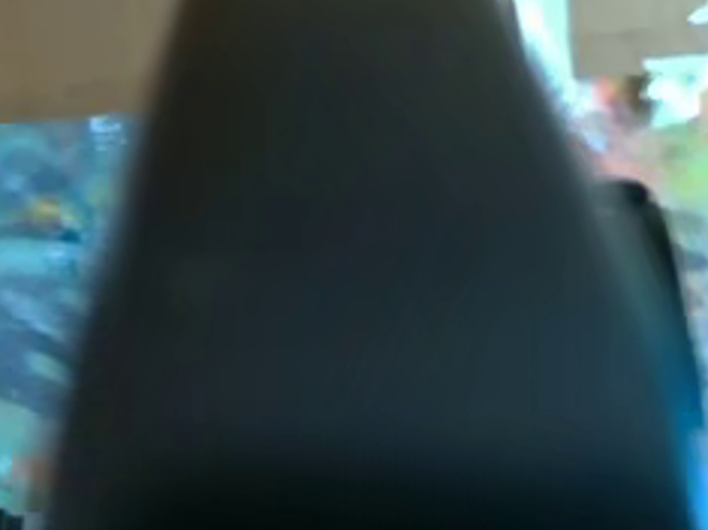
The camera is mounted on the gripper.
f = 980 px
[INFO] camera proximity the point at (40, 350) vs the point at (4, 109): The point at (4, 109)
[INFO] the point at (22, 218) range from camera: 107.3 cm
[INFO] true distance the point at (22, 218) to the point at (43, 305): 12.8 cm
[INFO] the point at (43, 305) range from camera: 115.4 cm
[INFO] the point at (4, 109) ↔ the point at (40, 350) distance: 34.6 cm
